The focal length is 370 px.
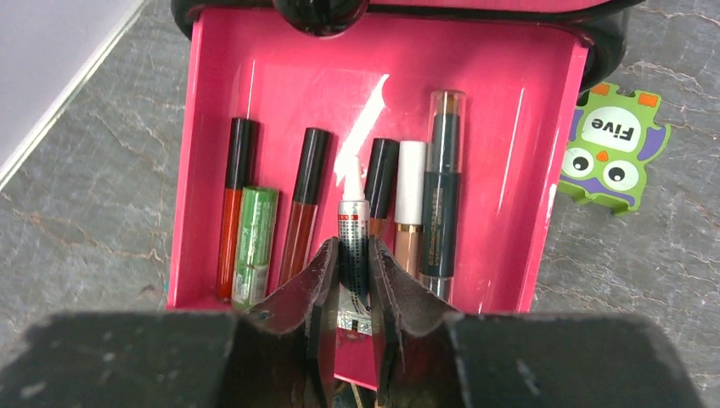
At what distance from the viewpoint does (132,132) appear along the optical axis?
30.3 cm

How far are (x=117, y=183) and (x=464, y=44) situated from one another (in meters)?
0.282

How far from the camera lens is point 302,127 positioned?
7.67 inches

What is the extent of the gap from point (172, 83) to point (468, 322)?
0.336 metres

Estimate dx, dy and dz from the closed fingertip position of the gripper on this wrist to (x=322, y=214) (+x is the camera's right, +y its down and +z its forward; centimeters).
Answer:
(-1.7, -1.2, 4.5)

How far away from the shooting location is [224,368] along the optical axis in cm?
3.4

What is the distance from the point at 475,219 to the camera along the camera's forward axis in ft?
0.565

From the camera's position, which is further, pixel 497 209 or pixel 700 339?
pixel 700 339

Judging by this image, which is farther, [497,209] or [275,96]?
[275,96]

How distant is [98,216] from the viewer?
295 mm

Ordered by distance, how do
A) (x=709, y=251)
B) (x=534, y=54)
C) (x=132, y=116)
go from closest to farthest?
(x=534, y=54) < (x=709, y=251) < (x=132, y=116)

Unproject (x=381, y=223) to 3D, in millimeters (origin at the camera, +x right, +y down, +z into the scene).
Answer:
(12, 9, 180)

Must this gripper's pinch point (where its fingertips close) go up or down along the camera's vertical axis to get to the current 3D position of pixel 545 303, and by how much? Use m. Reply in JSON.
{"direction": "down", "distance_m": 0.041}

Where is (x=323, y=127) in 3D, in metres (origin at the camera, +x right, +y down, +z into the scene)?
(-0.018, -0.040, 0.191)

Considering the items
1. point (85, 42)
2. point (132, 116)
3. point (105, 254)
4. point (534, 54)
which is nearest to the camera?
point (534, 54)

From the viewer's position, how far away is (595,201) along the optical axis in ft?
0.696

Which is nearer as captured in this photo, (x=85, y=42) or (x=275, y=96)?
(x=275, y=96)

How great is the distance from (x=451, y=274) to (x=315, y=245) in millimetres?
72

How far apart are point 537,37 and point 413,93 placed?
57mm

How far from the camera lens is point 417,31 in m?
0.177

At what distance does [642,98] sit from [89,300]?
0.401 meters

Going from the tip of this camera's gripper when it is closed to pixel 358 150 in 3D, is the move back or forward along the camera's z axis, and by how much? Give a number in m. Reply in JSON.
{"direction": "forward", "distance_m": 0.038}

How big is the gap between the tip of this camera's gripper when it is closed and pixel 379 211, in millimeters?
34

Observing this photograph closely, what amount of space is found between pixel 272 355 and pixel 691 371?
247 mm

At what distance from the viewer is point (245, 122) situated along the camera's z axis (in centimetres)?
19.5

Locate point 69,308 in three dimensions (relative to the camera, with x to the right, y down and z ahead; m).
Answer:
(-0.227, 0.081, 0.285)

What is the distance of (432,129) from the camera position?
0.169 metres
